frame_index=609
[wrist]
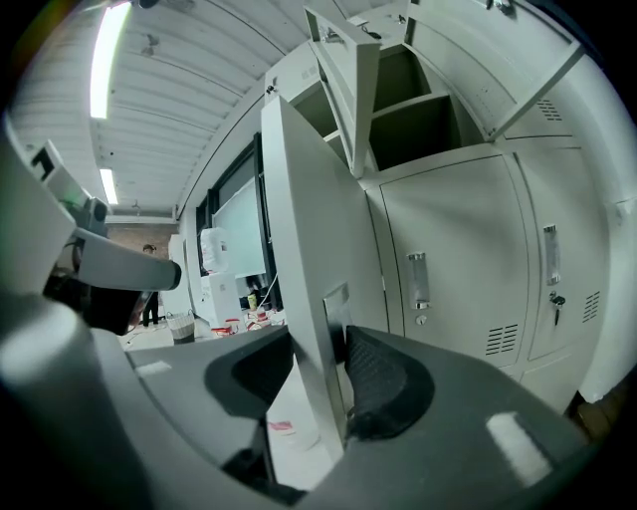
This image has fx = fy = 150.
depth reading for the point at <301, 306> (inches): 3
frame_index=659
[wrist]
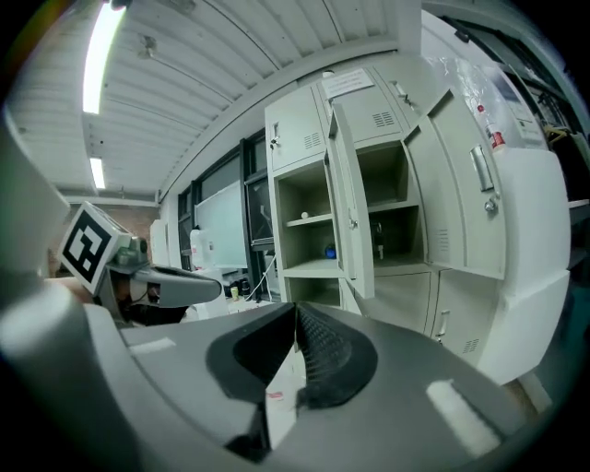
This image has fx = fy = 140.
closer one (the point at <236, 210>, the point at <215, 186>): point at <236, 210>
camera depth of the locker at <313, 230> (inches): 37
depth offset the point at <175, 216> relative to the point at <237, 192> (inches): 40
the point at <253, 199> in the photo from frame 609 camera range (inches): 69
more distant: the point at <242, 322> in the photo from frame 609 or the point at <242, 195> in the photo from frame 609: point at <242, 195> in the photo from frame 609
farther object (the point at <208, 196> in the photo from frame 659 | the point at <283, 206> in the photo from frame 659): point at <208, 196> in the photo from frame 659
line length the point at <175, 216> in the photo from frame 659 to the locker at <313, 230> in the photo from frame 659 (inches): 149
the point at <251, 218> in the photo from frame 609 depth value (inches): 71
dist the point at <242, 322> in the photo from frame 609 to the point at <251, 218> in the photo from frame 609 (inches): 54
